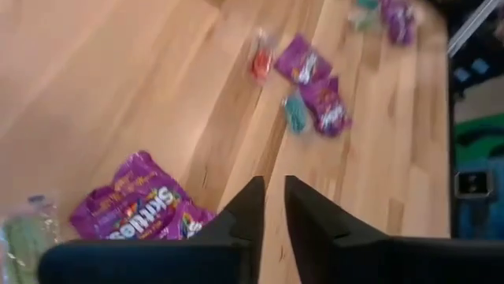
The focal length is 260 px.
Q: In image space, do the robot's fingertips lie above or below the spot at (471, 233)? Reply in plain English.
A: In the photo, the robot's fingertips are above the spot at (471, 233).
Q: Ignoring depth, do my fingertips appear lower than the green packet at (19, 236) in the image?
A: No.
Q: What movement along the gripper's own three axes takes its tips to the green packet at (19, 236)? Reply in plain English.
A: Move 174 mm to the left, 65 mm down and 47 mm forward.
